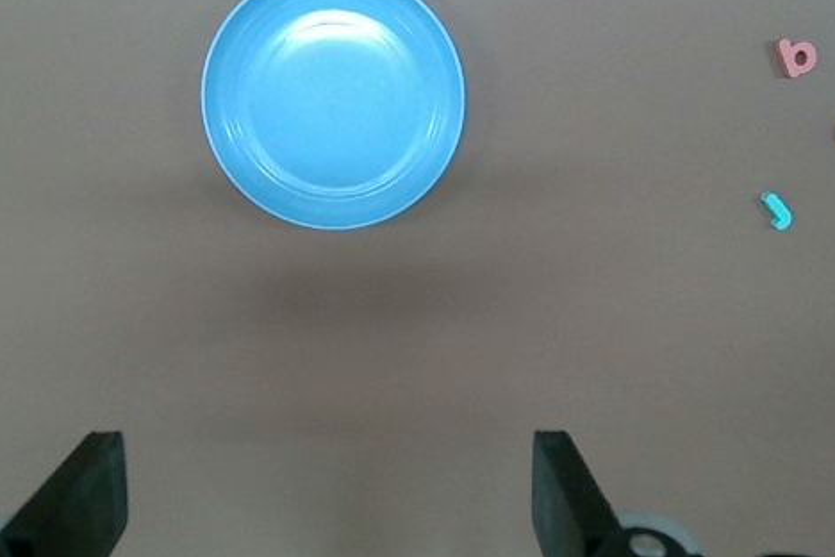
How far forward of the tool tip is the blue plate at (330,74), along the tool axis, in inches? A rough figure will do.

15in.

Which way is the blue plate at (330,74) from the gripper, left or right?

Left.

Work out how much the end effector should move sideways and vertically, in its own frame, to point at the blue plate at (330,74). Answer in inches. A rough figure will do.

Left 1in, then up 4in.

